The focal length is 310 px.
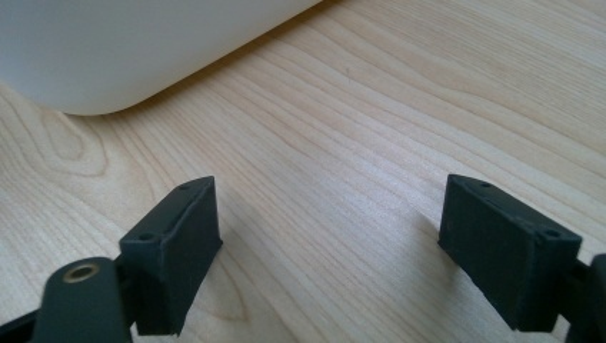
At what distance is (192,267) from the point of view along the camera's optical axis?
0.235 ft

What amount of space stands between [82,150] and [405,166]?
129mm

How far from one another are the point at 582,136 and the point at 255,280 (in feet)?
0.46

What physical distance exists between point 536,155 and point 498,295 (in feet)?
0.26

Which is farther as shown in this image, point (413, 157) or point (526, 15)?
point (526, 15)

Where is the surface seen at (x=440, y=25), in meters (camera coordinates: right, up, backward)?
(0.072, 0.076, -0.160)

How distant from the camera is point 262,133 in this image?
0.421 feet

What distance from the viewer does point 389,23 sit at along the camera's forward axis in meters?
0.16

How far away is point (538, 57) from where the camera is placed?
0.484 feet

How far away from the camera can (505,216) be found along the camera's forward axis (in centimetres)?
6.6

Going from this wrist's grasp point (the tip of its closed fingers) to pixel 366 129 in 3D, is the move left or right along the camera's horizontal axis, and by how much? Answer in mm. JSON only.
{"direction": "right", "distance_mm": 18}

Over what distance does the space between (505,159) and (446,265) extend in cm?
5.1

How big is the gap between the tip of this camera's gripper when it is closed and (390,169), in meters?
0.03

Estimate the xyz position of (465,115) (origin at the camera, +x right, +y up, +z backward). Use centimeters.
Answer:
(6.9, 2.4, -13.2)

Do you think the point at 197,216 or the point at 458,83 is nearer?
the point at 197,216

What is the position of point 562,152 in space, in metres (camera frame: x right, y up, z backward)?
(0.103, 0.008, -0.122)

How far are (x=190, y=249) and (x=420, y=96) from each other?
114mm

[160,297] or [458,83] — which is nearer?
[160,297]

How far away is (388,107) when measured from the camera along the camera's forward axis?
134 mm

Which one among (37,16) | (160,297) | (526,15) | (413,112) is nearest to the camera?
(160,297)

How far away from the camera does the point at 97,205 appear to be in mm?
114

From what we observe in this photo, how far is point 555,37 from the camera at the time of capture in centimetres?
15.4

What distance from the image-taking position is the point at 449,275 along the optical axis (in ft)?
0.33

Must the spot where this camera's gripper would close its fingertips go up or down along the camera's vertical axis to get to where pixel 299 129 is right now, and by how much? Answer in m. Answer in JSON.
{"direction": "up", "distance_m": 0.024}

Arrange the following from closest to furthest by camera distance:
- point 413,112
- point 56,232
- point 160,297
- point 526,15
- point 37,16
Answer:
1. point 160,297
2. point 37,16
3. point 56,232
4. point 413,112
5. point 526,15

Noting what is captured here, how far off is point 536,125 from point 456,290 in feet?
0.27

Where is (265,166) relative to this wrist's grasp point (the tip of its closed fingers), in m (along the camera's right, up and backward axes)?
(-0.023, 0.008, -0.009)
